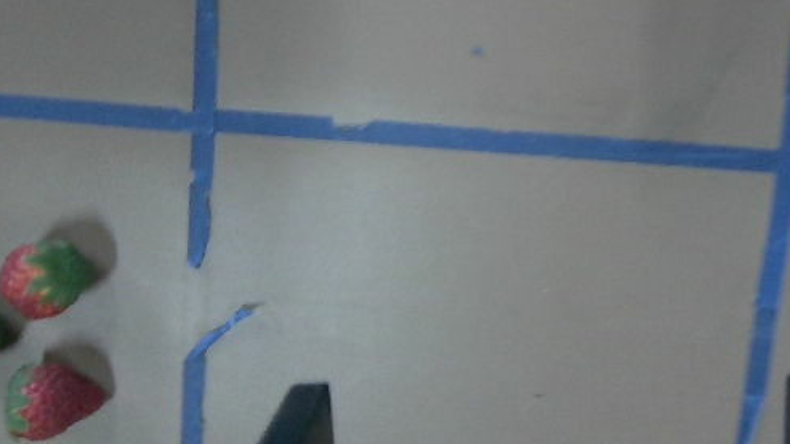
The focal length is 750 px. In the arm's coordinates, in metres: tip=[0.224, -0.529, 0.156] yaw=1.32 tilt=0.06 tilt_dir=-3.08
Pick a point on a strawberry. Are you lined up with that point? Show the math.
Strawberry: at (52, 396)
Where the gripper would land: (537, 249)
Error right in the picture ~ -0.198 m
Error up in the picture ~ -0.054 m
Picture right, in the arm's axes = (cos(yaw), sin(yaw)) = (cos(1.32), sin(1.32)) = (0.248, 0.969)
Picture up, in the arm's axes = (-sin(yaw), cos(yaw)) = (-0.969, 0.248)
Move = error right * picture right + error up * picture up = -0.198 * (0.248, 0.969) + (-0.054) * (-0.969, 0.248) = (0.003, -0.205) m
Target = tip + move = (0.224, -0.529) + (0.003, -0.205) = (0.227, -0.734) m
Length of the move = sqrt(0.003**2 + (-0.205)**2) = 0.205 m
Lined up (within 0.02 m)? 0.205 >= 0.02, so no
